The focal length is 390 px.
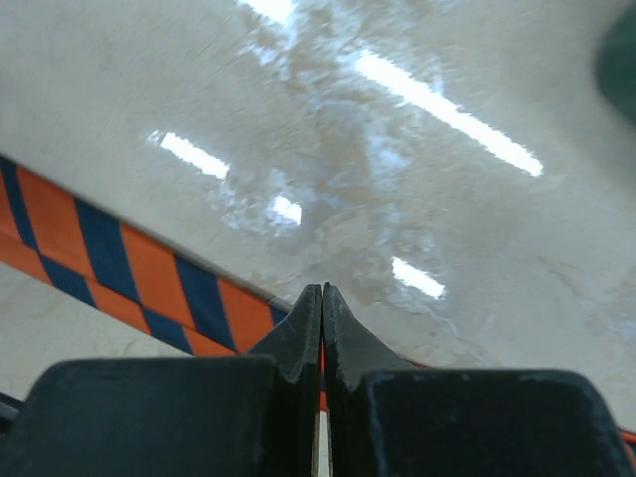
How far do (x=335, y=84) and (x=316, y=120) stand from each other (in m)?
0.018

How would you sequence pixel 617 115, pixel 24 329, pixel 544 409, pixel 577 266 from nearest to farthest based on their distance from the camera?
pixel 544 409, pixel 617 115, pixel 577 266, pixel 24 329

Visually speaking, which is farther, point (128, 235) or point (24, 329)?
point (24, 329)

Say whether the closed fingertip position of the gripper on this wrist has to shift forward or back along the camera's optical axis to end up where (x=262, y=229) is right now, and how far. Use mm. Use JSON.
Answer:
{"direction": "forward", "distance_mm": 49}

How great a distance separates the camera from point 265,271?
206 millimetres

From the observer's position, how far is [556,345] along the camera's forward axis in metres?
0.211

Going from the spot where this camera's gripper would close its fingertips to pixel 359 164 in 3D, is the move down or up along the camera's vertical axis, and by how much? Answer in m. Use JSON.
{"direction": "up", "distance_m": 0.056}

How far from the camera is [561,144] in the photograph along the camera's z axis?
0.177m

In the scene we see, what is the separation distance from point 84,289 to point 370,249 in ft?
0.504

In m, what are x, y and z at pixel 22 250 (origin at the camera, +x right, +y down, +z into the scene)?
(-0.158, 0.003, 0.201)

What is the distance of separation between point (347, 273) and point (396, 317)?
3.7cm

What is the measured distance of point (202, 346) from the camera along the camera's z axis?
0.215m

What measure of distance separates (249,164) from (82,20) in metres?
0.095

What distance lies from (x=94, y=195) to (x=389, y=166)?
5.85 inches

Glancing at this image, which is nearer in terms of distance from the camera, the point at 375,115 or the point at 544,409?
the point at 544,409

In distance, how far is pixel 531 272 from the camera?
0.198m

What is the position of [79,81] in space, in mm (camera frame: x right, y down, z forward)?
(-115, -76, 180)

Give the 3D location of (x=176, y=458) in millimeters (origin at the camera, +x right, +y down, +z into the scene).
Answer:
(-11, 16, 29)

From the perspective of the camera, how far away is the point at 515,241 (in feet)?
0.634

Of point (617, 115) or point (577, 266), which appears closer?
point (617, 115)

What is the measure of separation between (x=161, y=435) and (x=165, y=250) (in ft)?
0.597

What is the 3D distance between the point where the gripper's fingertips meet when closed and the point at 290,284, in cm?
6.1

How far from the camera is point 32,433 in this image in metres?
0.030

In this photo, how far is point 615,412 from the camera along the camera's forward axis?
0.731ft

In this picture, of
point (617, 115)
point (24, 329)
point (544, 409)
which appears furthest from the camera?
point (24, 329)

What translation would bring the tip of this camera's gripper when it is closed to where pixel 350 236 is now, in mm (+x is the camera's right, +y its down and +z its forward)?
(14, -22, 48)

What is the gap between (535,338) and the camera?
0.690ft
